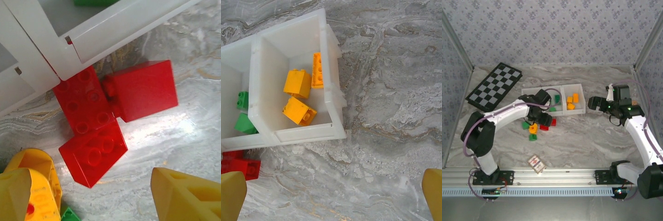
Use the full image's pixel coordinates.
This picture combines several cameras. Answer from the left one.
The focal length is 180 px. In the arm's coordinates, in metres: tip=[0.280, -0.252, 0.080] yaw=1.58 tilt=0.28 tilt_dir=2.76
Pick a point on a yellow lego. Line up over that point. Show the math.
Yellow lego: at (37, 170)
Where the gripper would land: (84, 150)
Gap right in the picture ≈ -0.033 m
Gap up in the picture ≈ -0.012 m
Picture right, in the arm's axes = (cos(yaw), sin(yaw)) = (cos(1.58), sin(1.58)) = (-0.009, 1.000)
Picture up, in the arm's axes = (-sin(yaw), cos(yaw)) = (-1.000, -0.009)
Move = gap right × picture right + gap up × picture up = -0.033 × (-0.009, 1.000) + (-0.012) × (-1.000, -0.009) = (0.012, -0.033) m
Goal = tip + move = (0.280, -0.252) + (0.012, -0.033) = (0.292, -0.285) m
Distance to move = √(0.012² + (-0.033)²) = 0.035 m
Already lined up (within 0.02 m)? 0.035 ≥ 0.02, so no
